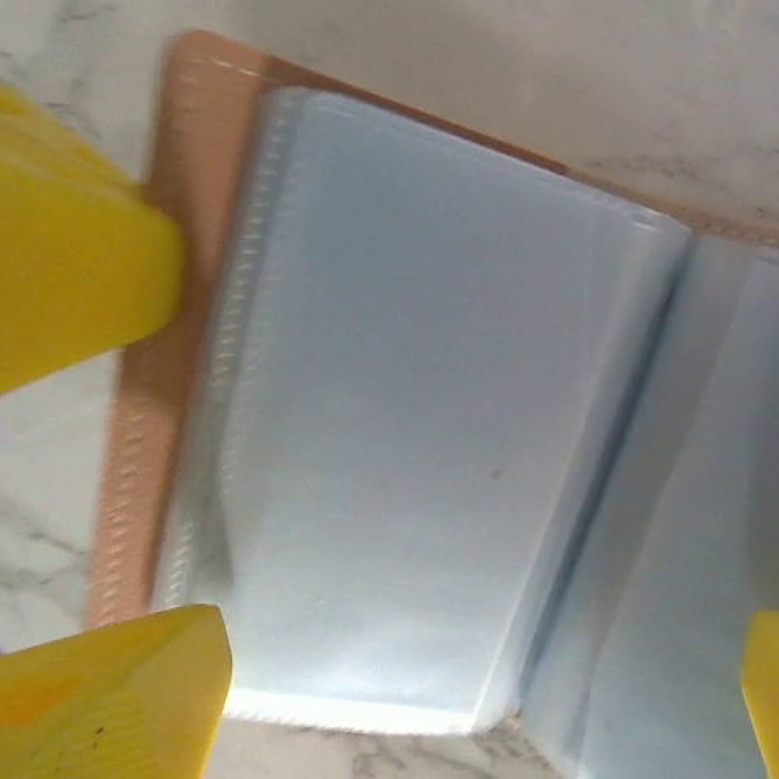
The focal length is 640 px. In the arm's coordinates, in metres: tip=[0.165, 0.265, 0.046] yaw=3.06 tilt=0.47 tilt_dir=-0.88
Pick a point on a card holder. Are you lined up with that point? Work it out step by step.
Card holder: at (451, 422)
Where the gripper would land: (514, 602)
Error right in the image: about -0.007 m
Error up in the image: about 0.032 m
Image right, in the arm's axes = (cos(yaw), sin(yaw)) = (cos(3.06), sin(3.06)) = (-0.997, 0.082)
Image up, in the arm's axes = (-sin(yaw), cos(yaw)) = (-0.082, -0.997)
Move = error right * image right + error up * image up = -0.007 * (-0.997, 0.082) + 0.032 * (-0.082, -0.997) = (0.004, -0.032) m
Goal = tip + move = (0.165, 0.265) + (0.004, -0.032) = (0.169, 0.233) m
Length of the move = sqrt(0.004^2 + (-0.032)^2) = 0.032 m
Lined up (within 0.02 m)? 0.032 >= 0.02, so no
